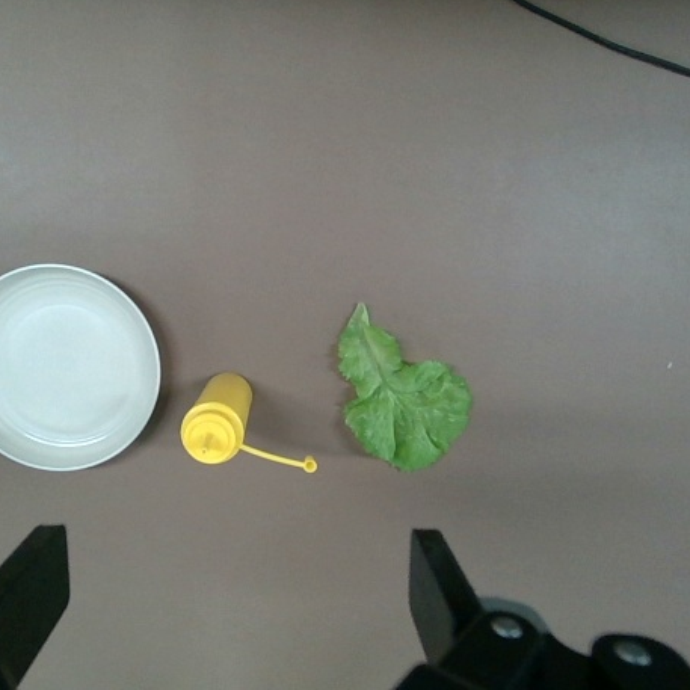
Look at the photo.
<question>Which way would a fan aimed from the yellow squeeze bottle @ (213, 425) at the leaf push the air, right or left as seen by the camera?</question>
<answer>Right.</answer>
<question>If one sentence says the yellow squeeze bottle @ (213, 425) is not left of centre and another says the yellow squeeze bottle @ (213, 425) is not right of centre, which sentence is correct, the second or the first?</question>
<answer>The second.</answer>
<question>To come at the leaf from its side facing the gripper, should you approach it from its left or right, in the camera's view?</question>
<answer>Left.</answer>
